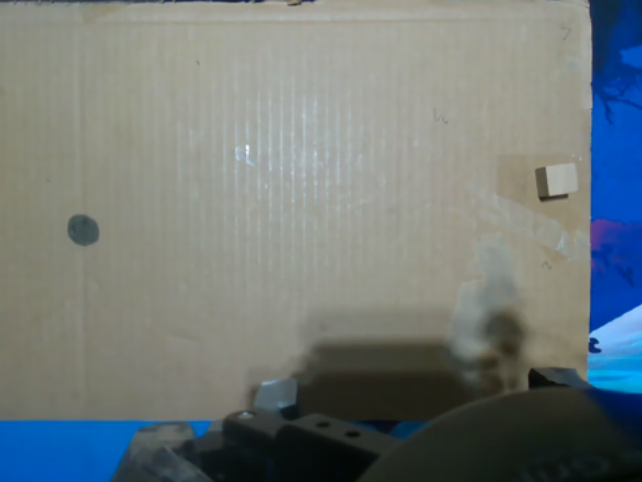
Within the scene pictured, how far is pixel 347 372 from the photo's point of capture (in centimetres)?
42.2

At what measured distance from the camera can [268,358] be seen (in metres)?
0.421

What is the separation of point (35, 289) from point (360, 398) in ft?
0.782

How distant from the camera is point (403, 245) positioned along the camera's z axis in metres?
0.423

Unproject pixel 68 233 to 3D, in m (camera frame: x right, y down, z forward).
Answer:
(-0.175, -0.005, 0.417)

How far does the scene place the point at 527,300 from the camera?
0.425m

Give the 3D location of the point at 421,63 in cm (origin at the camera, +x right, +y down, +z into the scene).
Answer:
(7.0, -12.2, 42.1)

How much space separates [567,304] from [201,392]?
26.2cm

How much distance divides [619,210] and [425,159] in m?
0.140

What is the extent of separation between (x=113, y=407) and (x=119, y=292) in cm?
8.1

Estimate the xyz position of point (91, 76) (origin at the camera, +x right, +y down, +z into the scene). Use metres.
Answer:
(-0.158, -0.113, 0.415)

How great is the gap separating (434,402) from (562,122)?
212 millimetres

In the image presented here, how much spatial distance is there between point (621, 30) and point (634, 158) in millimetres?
89

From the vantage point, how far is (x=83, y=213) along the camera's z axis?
0.417m

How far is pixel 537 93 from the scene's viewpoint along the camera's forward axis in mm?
423

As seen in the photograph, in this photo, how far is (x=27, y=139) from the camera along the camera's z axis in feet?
1.360

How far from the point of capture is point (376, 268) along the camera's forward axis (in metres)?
0.422

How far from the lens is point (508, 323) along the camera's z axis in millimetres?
424
